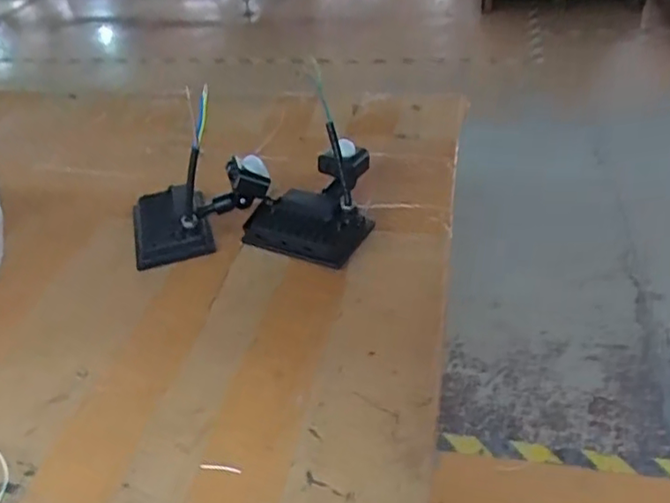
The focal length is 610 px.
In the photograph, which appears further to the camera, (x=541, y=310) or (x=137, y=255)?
(x=541, y=310)

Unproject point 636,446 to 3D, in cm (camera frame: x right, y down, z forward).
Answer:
(64.8, 42.0, 131.4)

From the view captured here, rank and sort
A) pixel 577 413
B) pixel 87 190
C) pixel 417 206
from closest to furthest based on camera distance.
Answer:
pixel 417 206 → pixel 87 190 → pixel 577 413

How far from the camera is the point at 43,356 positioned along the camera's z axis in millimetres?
499

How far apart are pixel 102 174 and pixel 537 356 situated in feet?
3.90

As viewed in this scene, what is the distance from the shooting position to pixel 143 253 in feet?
1.93

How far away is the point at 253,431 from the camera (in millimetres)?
419

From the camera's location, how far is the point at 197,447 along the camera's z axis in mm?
411

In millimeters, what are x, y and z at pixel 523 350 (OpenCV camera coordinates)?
(478, 252, 1549)

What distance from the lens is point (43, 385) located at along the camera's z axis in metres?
0.47

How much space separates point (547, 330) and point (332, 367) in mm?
1247

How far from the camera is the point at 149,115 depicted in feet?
2.75

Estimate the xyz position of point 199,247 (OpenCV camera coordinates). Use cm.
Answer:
(-12.9, -0.4, 58.0)

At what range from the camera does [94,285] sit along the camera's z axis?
56.5 cm

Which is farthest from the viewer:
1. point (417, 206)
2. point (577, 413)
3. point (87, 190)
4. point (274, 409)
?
point (577, 413)

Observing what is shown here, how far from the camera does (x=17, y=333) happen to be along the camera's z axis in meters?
0.52

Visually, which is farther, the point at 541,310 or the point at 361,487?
the point at 541,310

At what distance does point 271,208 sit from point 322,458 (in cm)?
28.0

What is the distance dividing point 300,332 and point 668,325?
141.7 cm

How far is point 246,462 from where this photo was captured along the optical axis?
40.0cm

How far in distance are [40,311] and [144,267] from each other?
0.10 meters

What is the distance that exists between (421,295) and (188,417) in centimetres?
21.0

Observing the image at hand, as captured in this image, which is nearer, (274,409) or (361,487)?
(361,487)
